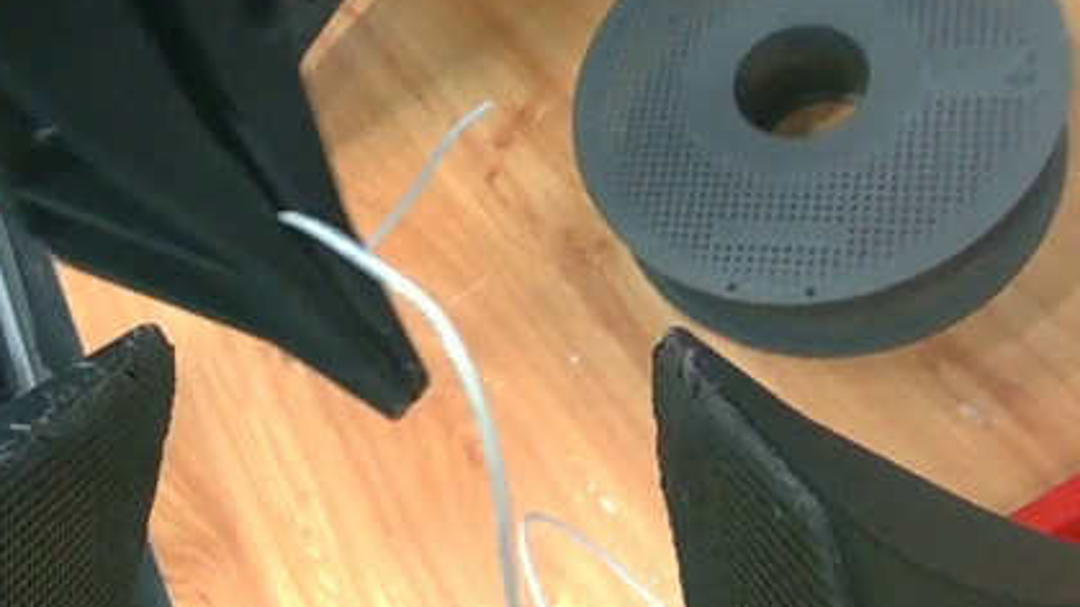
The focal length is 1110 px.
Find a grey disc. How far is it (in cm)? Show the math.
Location: (821, 83)
Edge pixels: (574, 122), (1065, 122)
Span in the image = 1065 - 574 = 491 px
Physical span ≈ 19.4 cm
Distance = focal length × physical span / span in the image = 1110 × 19.4 / 491 = 43.9 cm
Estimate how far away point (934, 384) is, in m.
0.45
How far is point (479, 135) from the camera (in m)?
0.60
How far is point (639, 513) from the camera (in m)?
0.47
